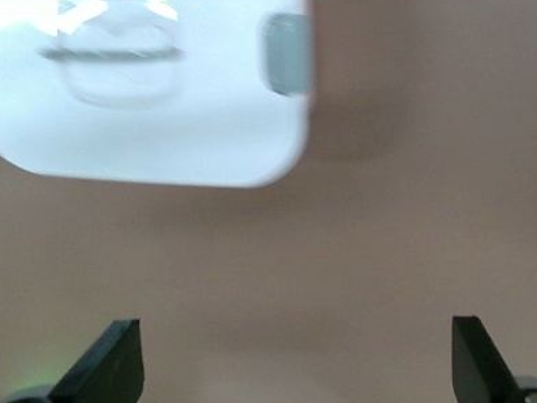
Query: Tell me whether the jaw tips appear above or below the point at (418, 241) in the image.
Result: Below.
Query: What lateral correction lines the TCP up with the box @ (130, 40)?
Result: Left by 6.6 in.
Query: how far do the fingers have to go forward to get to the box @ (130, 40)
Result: Roughly 12.8 in.
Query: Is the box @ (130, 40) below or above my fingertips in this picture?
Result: Above.
